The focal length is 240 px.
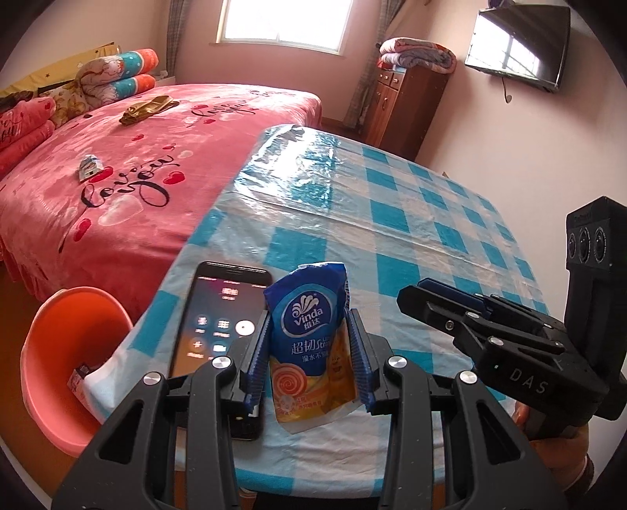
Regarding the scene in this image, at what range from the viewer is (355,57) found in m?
1.887

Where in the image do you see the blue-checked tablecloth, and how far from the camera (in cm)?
(412,219), 33.5 cm

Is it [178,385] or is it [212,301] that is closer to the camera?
[178,385]

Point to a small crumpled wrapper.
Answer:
(89, 167)

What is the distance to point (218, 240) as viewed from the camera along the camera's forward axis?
0.222 meters

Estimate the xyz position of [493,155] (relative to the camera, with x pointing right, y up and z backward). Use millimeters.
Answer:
(821, 450, -773)

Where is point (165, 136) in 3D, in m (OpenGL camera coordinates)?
(-0.482, 0.401, -0.623)

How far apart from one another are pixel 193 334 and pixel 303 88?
9.256ft

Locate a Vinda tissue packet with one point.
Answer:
(309,337)

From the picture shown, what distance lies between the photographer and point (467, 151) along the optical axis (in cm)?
97.7

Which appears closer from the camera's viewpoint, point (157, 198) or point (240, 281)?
point (240, 281)

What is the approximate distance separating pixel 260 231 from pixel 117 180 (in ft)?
1.614

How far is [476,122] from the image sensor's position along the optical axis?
88.2cm

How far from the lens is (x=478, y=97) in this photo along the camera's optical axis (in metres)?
0.832

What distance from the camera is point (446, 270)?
10.91 inches

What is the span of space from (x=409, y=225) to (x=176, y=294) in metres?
0.301

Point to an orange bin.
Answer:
(66,365)

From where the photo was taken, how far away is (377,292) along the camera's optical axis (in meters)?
0.227

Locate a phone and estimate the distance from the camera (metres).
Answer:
(220, 321), 0.164 metres

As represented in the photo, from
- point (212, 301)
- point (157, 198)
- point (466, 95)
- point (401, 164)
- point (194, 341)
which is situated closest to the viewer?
point (194, 341)

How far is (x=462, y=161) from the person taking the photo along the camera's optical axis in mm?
1023

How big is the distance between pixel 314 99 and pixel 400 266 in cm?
155.8

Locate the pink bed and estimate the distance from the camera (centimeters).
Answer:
(117,195), 38.5 centimeters
